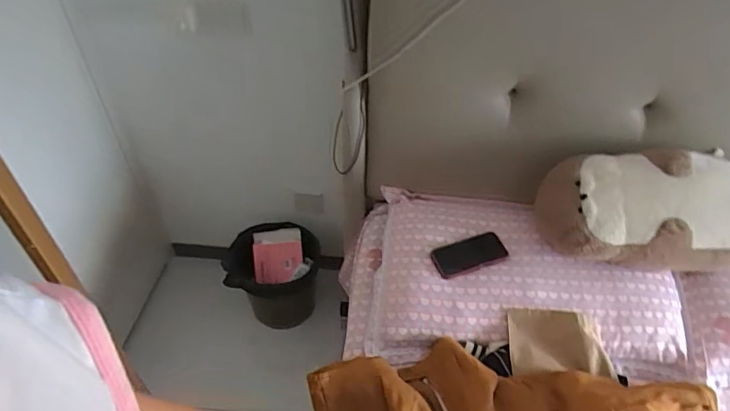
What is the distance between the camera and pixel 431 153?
1.18 metres

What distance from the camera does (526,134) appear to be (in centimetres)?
108.3

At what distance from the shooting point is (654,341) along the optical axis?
37.57 inches

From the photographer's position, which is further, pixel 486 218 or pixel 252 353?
pixel 252 353

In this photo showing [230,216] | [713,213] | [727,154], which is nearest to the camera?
[713,213]

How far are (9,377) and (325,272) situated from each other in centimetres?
144.5

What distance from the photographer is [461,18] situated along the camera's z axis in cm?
93.5

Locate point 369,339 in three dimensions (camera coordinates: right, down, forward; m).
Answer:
(0.011, 0.274, 1.007)

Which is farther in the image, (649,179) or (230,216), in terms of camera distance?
(230,216)

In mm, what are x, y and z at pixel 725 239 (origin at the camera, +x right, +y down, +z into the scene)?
(729, 68, 938)

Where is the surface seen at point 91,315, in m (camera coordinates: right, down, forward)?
(-0.152, 0.062, 0.292)

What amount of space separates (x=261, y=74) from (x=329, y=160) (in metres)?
0.27

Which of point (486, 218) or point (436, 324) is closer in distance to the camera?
point (436, 324)

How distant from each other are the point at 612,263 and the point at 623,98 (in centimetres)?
35.1

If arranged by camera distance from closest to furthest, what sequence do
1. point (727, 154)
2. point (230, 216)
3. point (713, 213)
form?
1. point (713, 213)
2. point (727, 154)
3. point (230, 216)

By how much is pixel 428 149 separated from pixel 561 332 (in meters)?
0.51

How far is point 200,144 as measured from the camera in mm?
1455

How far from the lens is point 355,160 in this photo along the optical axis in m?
1.25

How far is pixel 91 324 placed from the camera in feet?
0.95

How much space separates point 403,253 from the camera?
1078 millimetres

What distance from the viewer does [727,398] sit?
0.93 metres

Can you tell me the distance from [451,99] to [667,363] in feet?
2.34

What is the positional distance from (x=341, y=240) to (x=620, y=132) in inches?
33.75
